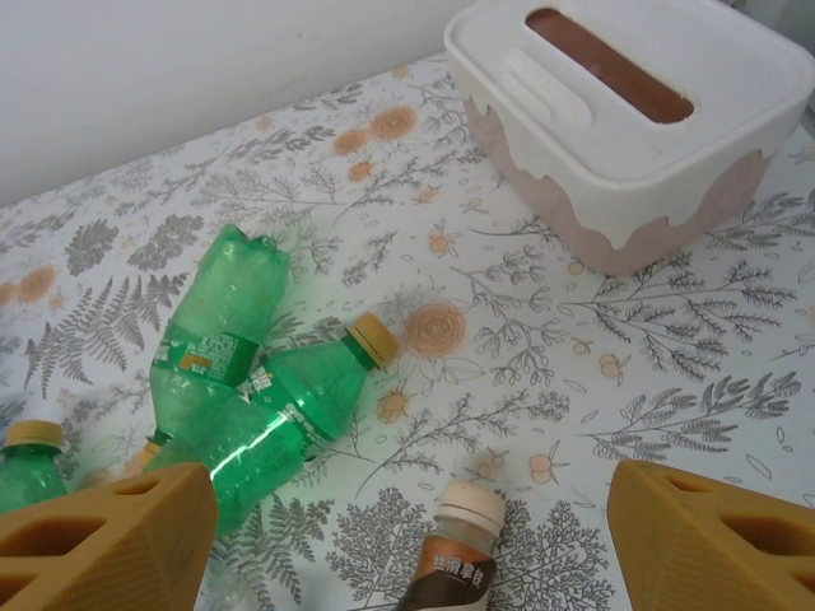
**Question:** Drawing a vertical line through the green bottle at pixel x=259, y=442, how many of the beige cap at pixel x=467, y=502 and the green bottle at pixel x=259, y=442 lie strictly to its left in the picture: one or none?
Options: one | none
**Answer:** none

**Question:** In a photo editor, should I drag the green bottle at pixel x=259, y=442 left or right to bring it horizontally closer to the brown bottle at pixel x=456, y=567?
Options: left | right
**Answer:** right

**Question:** If you rotated this photo by 180 degrees, would the green bottle at pixel x=259, y=442 be the lower of the two, compared with the brown bottle at pixel x=456, y=567?
Options: yes | no
**Answer:** yes

